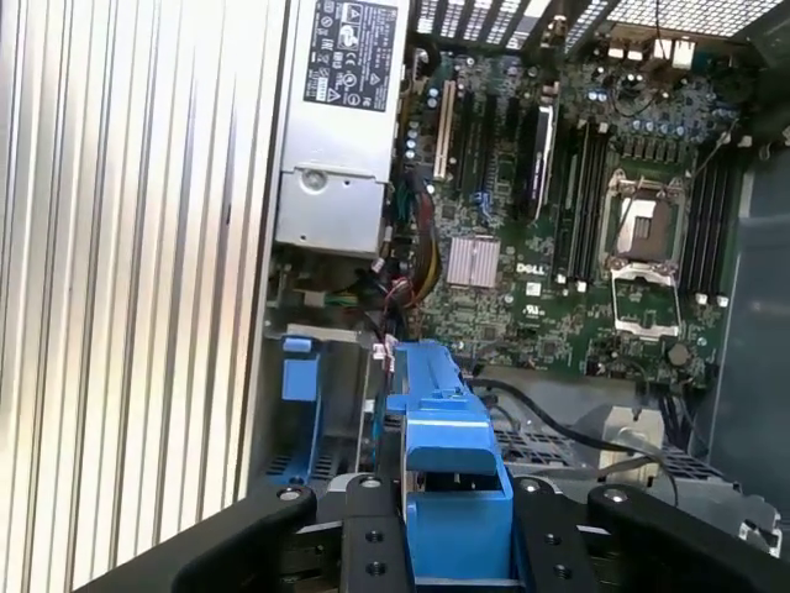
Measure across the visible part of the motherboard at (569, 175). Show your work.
Actual span ≈ 28.7 cm
Endpoints: (551, 371), (580, 64)
Span in pixels = √((580 − 551)² + (371 − 64)²) = 308 px
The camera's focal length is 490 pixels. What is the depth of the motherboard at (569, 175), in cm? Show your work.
Distance = focal length × actual span / span in pixels = 490 × 28.7 / 308 = 45.7 cm
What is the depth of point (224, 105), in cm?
46.4
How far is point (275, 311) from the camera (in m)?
0.320
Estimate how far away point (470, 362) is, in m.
0.461
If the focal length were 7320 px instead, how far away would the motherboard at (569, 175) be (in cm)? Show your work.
Distance = focal length × actual span / span in pixels = 7320 × 28.7 / 308 = 682.1 cm
